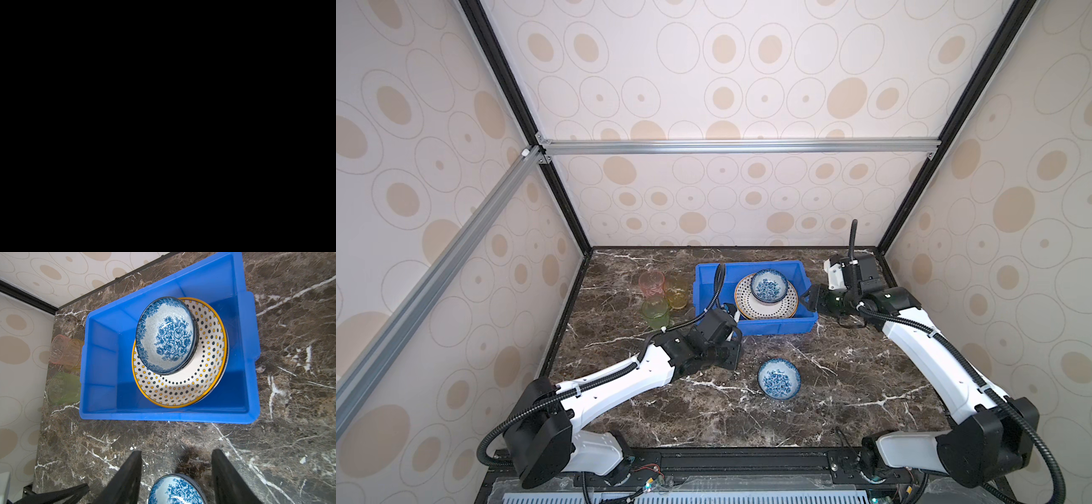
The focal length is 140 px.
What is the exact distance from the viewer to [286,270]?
24.8 centimetres

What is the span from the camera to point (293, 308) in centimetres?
23.6

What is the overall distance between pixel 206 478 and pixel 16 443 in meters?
0.76

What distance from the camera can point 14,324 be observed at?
2.034 feet

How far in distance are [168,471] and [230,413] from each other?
0.22 meters

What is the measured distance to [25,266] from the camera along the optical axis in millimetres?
512

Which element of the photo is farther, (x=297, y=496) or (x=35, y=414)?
(x=35, y=414)

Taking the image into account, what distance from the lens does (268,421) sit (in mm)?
236

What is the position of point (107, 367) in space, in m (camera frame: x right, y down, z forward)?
(-0.166, -0.027, 0.399)

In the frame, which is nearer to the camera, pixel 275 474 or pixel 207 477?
pixel 275 474

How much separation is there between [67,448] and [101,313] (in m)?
0.45

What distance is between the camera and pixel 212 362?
0.838 ft

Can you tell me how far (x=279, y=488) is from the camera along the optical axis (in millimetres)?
219

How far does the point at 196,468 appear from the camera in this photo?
28.9 centimetres

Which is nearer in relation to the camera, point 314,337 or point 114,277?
point 314,337

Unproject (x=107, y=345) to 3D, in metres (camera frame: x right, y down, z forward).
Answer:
(-0.167, -0.086, 0.409)

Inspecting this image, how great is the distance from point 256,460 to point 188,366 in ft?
0.65

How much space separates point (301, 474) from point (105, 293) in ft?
2.20

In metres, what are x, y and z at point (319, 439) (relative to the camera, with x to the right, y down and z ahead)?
(0.231, 0.088, 0.201)

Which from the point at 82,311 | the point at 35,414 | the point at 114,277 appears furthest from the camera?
the point at 35,414

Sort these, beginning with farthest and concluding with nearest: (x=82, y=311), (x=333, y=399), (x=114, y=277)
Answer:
(x=82, y=311) > (x=114, y=277) > (x=333, y=399)

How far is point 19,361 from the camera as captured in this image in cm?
62.7

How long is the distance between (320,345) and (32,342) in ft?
3.15
